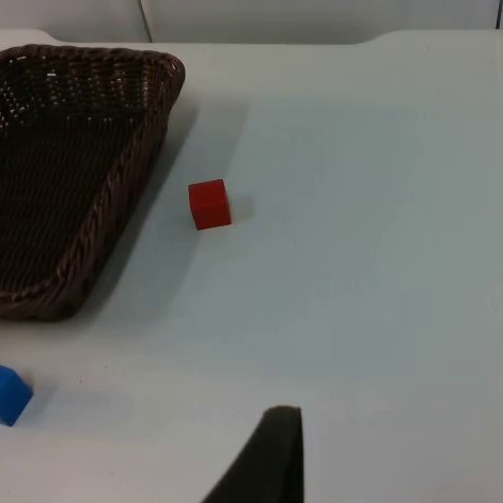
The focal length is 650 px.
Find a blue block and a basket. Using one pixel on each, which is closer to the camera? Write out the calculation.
Blue block: at (9, 392), depth ≈ 43.4 cm
Basket: at (78, 114), depth ≈ 65.7 cm
Depths: 43.4 < 65.7
Closer: blue block
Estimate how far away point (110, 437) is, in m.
0.436
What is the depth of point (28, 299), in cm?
44.7
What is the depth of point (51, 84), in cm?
64.4
